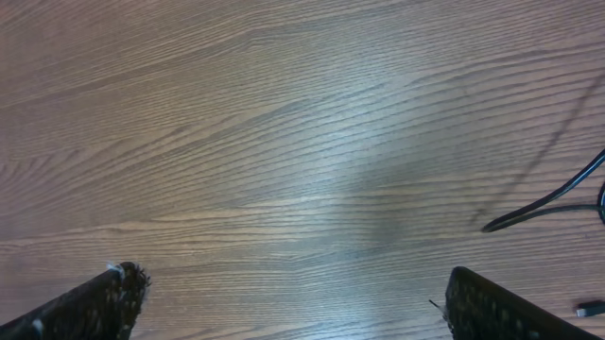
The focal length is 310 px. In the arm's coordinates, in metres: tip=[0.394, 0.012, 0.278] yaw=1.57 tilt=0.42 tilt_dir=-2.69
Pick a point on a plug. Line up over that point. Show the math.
Plug: at (588, 309)
Spot straight below the gripper: (346, 185)
Error right in the picture ≈ 0.256 m
Error up in the picture ≈ -0.125 m
Picture right, in the arm's axes = (cos(yaw), sin(yaw)) = (cos(1.57), sin(1.57)) = (0.001, 1.000)
Picture up, in the arm's axes = (-sin(yaw), cos(yaw)) = (-1.000, 0.001)
Move = error right · picture right + error up · picture up = 0.256 · (0.001, 1.000) + (-0.125) · (-1.000, 0.001) = (0.125, 0.256) m
New position = tip + move = (0.394, 0.012) + (0.125, 0.256) = (0.519, 0.268) m
Distance to move = √(0.125² + 0.256²) = 0.285 m
Already lined up (within 0.02 m)? 0.285 ≥ 0.02, so no
